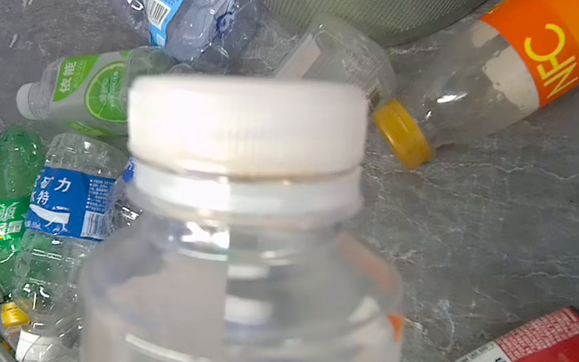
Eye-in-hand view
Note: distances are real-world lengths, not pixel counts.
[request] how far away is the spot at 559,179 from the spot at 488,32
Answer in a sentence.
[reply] Measured point to point, the spot at 488,32 and the spot at 559,179 are 9.0 cm apart.
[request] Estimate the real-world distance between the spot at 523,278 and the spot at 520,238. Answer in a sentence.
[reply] The distance separating the spot at 523,278 and the spot at 520,238 is roughly 2.1 cm.
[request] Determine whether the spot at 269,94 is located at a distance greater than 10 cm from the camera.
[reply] nope
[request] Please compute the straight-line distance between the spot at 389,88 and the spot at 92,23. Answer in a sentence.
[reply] A straight line from the spot at 389,88 to the spot at 92,23 would be 32.2 cm long.
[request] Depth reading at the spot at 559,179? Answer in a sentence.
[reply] The z-distance from the camera to the spot at 559,179 is 27.3 cm.
